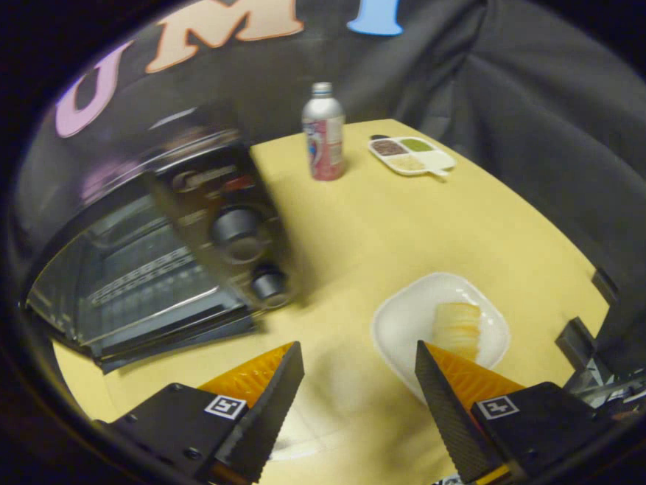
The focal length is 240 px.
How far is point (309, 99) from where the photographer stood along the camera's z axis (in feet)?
1.678

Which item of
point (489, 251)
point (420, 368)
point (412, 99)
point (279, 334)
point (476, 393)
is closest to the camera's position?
point (476, 393)

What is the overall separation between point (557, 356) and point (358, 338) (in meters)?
0.282

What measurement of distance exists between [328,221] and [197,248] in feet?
0.744

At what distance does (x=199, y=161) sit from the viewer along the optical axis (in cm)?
10.8

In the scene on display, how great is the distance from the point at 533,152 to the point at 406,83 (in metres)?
0.451

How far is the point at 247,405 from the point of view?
0.228ft

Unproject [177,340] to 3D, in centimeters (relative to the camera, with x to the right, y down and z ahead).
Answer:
(-16.3, 11.3, 20.5)

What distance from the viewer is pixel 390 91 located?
0.553m

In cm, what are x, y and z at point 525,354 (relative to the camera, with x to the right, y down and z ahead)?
(23.8, 15.6, 18.2)

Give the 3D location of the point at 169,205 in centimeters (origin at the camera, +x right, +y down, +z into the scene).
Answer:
(-8.9, -2.5, 11.7)

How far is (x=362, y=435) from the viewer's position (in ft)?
0.511

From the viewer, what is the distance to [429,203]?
1.246 feet

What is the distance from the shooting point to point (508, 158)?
1.835ft

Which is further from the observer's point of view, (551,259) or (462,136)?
(462,136)

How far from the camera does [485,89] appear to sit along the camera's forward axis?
1.586 feet

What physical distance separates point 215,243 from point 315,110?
0.301m

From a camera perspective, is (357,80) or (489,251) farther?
(357,80)

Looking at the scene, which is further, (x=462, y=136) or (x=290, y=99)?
(x=462, y=136)

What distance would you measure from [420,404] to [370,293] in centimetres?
15.5

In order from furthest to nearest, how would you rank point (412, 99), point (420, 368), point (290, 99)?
1. point (412, 99)
2. point (290, 99)
3. point (420, 368)

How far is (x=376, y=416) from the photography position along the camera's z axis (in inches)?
6.64

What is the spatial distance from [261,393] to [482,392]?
0.312 feet
